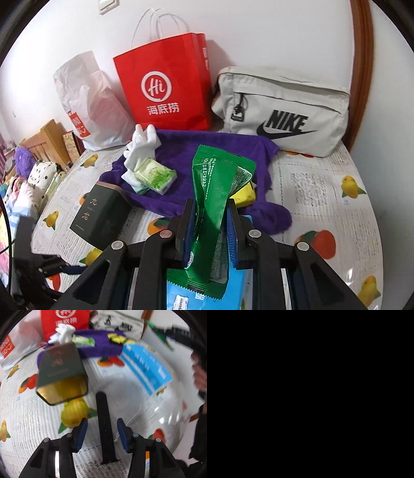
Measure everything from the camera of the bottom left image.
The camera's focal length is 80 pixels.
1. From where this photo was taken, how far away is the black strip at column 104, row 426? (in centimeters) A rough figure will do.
Depth: 13 centimeters.
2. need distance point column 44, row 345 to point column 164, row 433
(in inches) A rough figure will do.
Approximately 21 inches.
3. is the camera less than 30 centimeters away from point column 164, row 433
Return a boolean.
true
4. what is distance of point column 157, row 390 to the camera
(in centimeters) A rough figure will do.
15 centimeters.
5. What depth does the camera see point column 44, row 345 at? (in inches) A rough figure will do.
9 inches, roughly.
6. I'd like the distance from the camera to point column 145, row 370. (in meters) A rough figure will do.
Maybe 0.16 meters.
